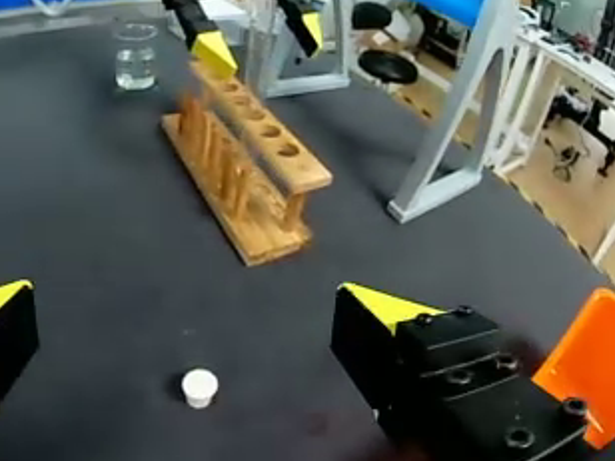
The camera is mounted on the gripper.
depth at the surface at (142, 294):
32.0 centimetres
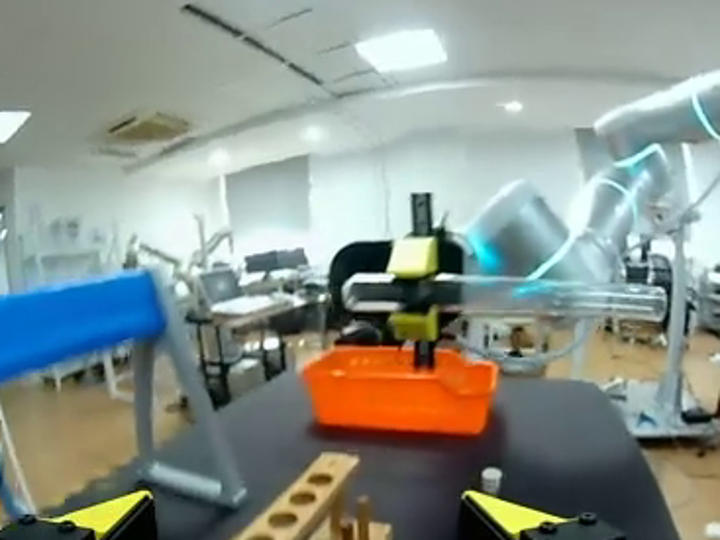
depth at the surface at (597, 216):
50.4 centimetres
